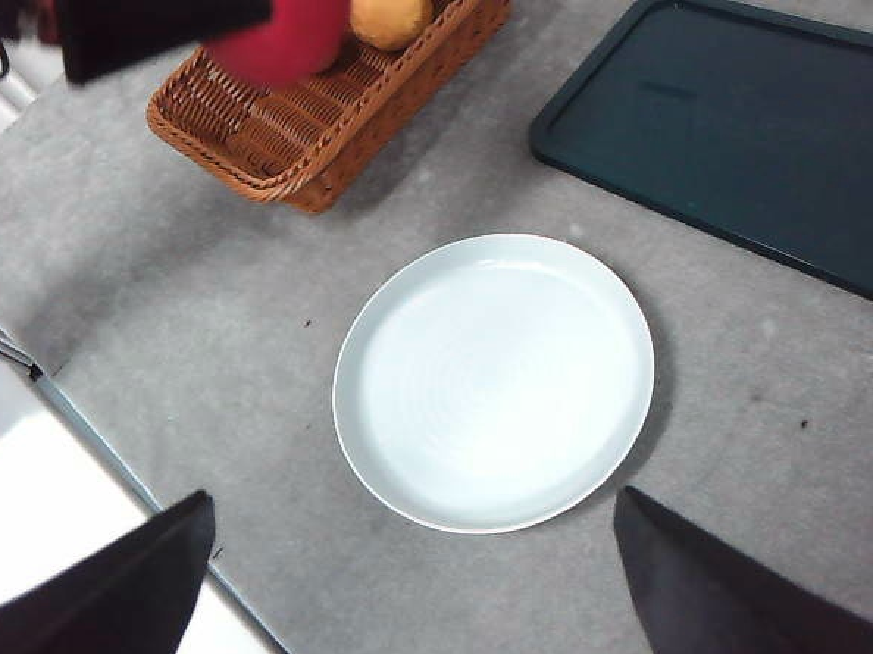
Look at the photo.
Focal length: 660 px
Should the gripper move right or left so that it ends up closer to the tomato near <287, 36>? left
Looking across the image horizontally, which side of the gripper fingers is the white plate near <390, 443> on? left
With respect to the white plate near <390, 443>, does the tomato near <287, 36> appear down or up in the frame? up
